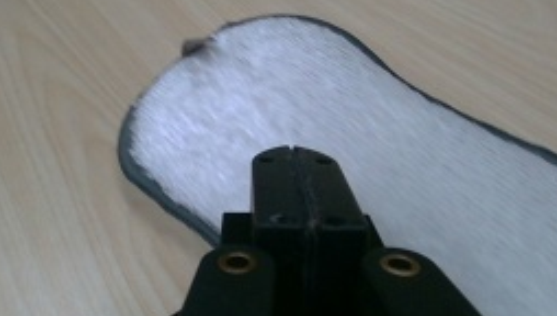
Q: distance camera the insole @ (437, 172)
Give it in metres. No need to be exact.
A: about 0.16 m
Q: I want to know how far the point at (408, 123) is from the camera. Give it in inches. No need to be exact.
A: about 7 in
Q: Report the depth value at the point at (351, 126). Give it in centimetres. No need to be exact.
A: about 17 cm
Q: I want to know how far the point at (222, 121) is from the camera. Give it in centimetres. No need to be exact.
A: about 17 cm
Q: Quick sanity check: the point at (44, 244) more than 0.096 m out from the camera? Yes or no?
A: yes
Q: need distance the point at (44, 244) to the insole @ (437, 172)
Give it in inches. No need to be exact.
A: about 5 in
